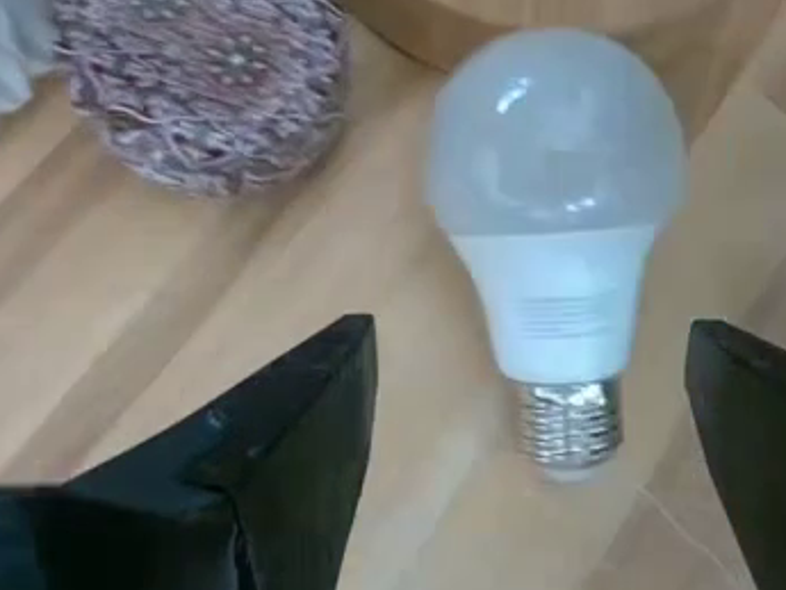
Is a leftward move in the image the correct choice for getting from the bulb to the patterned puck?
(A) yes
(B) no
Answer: (A)
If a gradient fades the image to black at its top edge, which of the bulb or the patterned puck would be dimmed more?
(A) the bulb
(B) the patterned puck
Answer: (B)
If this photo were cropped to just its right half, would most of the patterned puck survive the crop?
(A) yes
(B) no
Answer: (B)
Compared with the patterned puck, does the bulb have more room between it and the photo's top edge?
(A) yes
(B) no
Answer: (A)
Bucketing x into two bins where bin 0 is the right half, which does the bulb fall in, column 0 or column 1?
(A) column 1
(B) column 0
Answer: (B)
